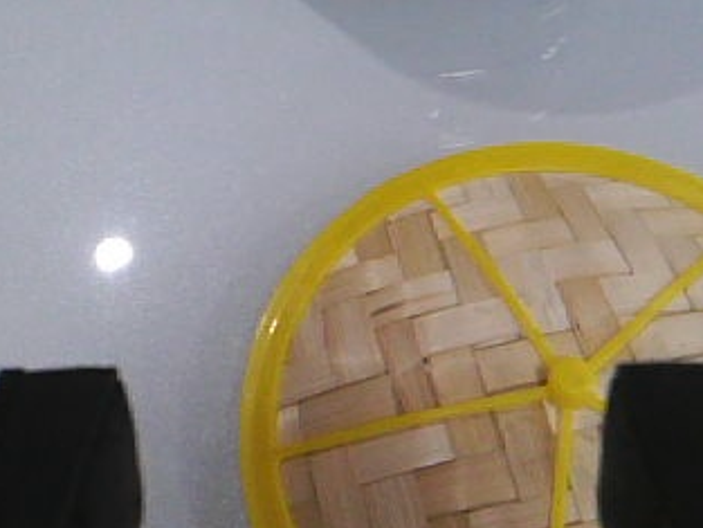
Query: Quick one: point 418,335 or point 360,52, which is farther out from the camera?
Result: point 360,52
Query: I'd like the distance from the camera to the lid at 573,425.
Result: 36.2 cm
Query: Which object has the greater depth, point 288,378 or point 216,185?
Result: point 216,185
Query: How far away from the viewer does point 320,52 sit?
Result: 48.5 cm
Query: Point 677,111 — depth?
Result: 46.1 cm
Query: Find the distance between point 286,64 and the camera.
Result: 48.3 cm
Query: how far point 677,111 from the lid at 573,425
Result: 16.5 cm
